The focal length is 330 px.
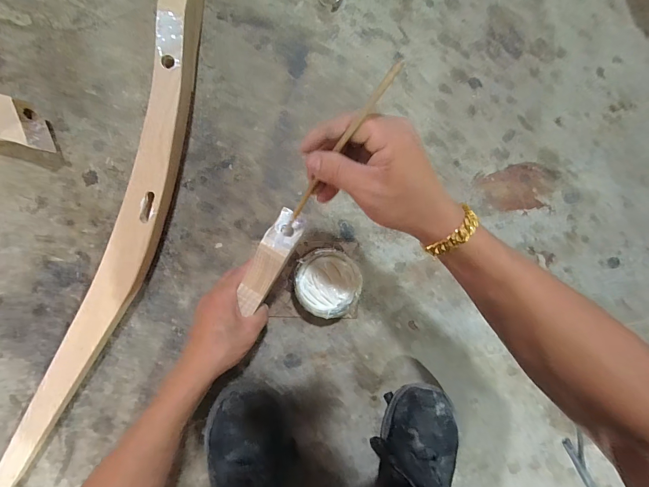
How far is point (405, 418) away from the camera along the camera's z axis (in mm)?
416

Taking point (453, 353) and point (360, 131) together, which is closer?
point (360, 131)

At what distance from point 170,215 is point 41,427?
0.980ft

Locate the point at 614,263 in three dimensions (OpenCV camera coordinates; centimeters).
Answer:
(41.4, 2.9, 46.6)

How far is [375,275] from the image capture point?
45.1cm

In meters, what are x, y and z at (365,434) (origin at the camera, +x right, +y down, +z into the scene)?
(0.057, 0.264, 0.450)

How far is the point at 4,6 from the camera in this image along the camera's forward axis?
432mm

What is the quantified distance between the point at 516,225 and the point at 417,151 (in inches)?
12.44

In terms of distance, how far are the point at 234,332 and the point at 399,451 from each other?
0.26 m

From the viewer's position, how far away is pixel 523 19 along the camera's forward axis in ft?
1.53

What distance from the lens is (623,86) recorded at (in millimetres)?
468

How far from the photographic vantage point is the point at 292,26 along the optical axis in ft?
1.47

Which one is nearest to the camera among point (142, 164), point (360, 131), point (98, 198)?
point (360, 131)

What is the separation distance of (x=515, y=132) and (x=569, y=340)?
0.34 m

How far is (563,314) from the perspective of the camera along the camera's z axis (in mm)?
232

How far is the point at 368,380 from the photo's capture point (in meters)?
0.45

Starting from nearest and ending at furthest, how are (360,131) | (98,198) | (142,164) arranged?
(360,131)
(142,164)
(98,198)

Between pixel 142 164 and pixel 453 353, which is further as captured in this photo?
pixel 453 353

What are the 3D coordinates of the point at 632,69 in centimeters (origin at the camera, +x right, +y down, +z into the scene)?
(44.1, -25.0, 46.8)

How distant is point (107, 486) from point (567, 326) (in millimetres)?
365

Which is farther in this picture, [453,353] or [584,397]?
[453,353]

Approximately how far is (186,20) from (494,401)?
62.3 centimetres

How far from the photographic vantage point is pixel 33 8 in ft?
1.43
